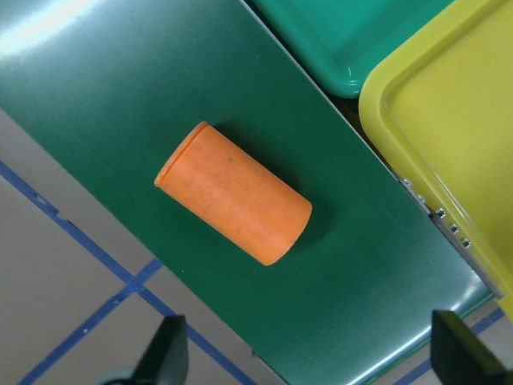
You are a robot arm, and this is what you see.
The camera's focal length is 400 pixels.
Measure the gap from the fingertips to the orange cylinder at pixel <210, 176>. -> 3.7 in.
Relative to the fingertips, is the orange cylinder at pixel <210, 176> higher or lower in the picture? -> Higher.
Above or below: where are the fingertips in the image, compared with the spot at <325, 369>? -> Above.
